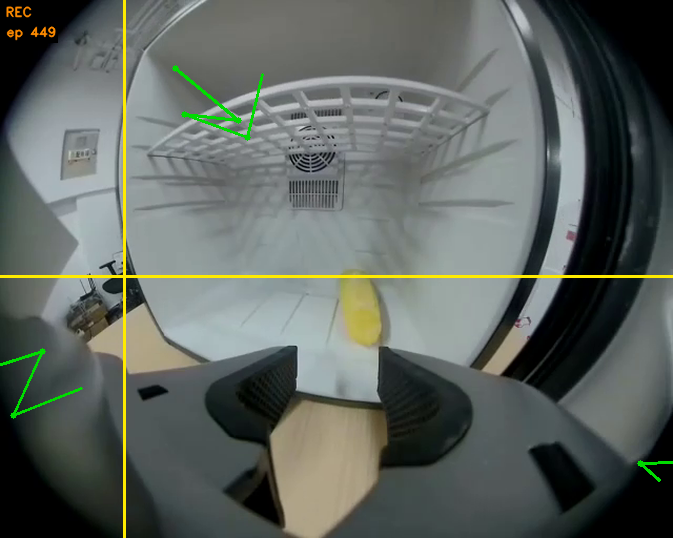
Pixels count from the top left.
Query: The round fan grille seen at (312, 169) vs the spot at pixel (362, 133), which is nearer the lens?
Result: spot at pixel (362, 133)
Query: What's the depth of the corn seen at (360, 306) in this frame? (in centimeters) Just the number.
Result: 19.5
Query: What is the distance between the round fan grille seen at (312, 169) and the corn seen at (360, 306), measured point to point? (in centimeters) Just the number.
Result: 22.3
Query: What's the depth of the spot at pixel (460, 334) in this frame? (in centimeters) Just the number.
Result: 11.0
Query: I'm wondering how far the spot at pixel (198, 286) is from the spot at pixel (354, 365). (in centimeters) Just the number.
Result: 27.4
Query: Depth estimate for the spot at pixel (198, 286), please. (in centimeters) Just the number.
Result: 21.9
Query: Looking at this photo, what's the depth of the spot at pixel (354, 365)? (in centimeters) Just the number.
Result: 16.2
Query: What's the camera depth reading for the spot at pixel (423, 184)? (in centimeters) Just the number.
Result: 18.9
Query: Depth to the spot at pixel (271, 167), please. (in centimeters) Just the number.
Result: 24.3
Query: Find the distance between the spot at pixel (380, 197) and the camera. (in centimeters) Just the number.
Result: 24.3
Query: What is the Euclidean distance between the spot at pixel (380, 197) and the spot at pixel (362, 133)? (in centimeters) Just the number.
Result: 11.3
